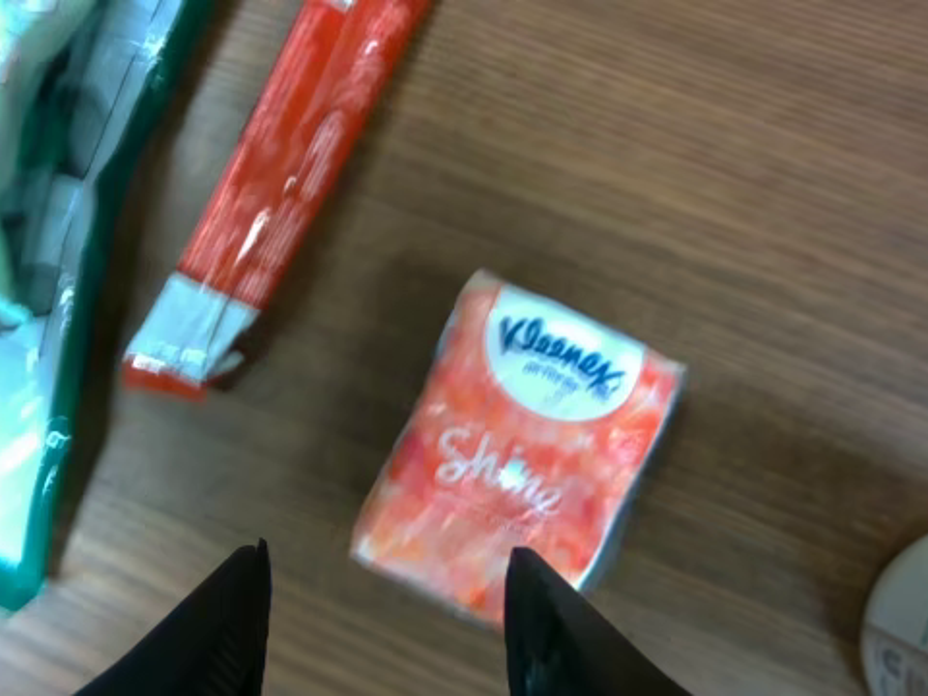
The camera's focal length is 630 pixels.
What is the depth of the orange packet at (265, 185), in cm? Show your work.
Real size ≈ 2.6 cm
Edges: (229, 166), (316, 212)
Apparent size = √((316 - 229)² + (212 - 166)²) = 98 px
Depth = focal length · real size / apparent size = 630 · 2.6 / 98 = 16.7 cm
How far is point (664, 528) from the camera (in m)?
0.167
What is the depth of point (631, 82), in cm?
16.9
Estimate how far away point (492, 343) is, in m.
0.137
